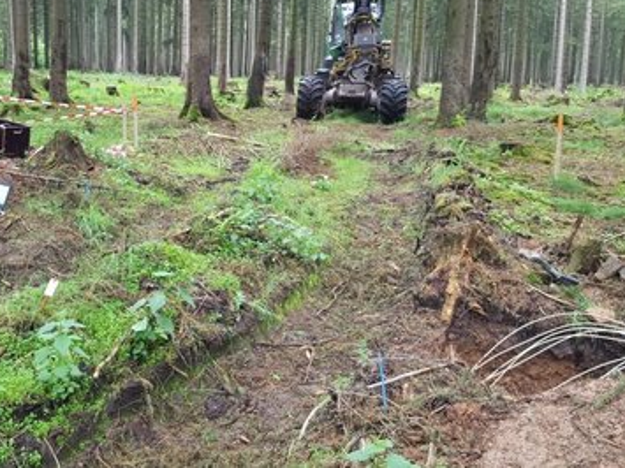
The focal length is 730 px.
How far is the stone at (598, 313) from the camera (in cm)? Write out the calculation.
Edges: (584, 311), (616, 319)
True span ≈ 23.4 cm
Span in pixels = sqrt((616 - 584)^2 + (319 - 311)^2) = 33 px
Depth = focal length * true span / span in pixels = 730 * 23.4 / 33 = 517.6 cm
